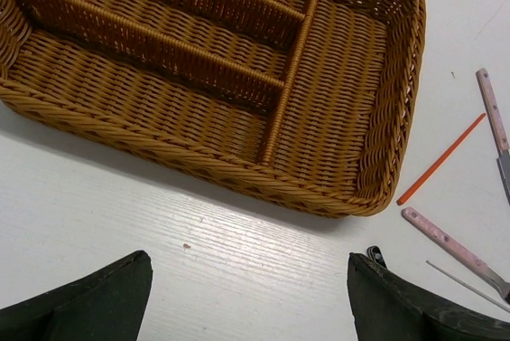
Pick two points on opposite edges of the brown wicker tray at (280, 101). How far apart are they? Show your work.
Physical size ≈ 38.5 cm
Opposite edges: (11, 108), (412, 108)
Apparent size = 412 - 11 = 401 px
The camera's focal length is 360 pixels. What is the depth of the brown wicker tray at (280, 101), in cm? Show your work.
Distance = focal length · physical size / apparent size = 360 · 38.5 / 401 = 34.6 cm
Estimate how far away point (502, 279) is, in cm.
41.0
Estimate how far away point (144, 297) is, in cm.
14.4
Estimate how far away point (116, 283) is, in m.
0.116
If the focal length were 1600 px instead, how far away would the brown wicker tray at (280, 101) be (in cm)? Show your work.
Distance = focal length · physical size / apparent size = 1600 · 38.5 / 401 = 153.6 cm
